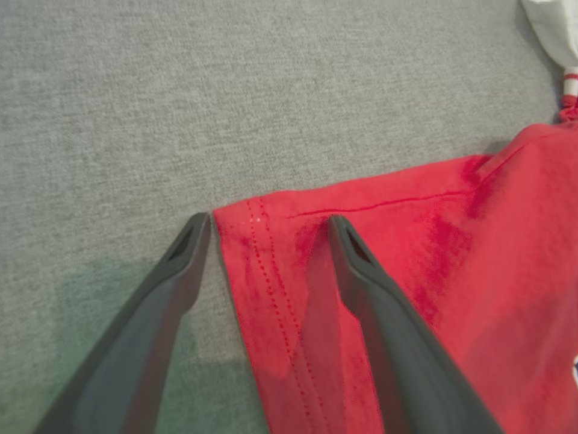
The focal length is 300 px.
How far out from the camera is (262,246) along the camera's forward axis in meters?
0.103

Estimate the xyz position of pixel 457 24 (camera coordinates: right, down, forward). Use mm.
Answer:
(105, -120, 187)

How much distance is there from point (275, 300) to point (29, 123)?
0.102m

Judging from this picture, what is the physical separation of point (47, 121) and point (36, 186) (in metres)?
0.023

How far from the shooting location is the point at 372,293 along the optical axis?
7.9 centimetres

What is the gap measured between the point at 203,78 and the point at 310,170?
56mm

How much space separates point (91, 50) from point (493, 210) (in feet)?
0.575

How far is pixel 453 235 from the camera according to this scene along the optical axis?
13.1 centimetres

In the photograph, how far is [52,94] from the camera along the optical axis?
0.091 m

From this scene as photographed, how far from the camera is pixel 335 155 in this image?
0.126 m

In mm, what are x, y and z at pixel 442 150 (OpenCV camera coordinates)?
(74, -32, 150)

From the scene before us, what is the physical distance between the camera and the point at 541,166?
144 millimetres

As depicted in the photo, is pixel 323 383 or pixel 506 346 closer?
pixel 323 383

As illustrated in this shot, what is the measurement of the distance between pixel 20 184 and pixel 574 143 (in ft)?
0.745

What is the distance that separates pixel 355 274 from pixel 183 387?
62mm

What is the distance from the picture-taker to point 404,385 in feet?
0.201

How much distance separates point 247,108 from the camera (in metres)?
0.116

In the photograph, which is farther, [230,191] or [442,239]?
[442,239]

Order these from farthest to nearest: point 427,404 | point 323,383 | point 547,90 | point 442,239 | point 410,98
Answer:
point 547,90, point 410,98, point 442,239, point 323,383, point 427,404

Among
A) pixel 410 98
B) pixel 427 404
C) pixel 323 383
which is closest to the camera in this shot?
pixel 427 404

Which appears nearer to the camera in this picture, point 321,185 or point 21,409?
point 21,409

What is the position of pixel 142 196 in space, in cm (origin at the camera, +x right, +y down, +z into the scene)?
(-4.9, -0.7, 9.4)

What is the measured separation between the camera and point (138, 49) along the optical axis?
106mm
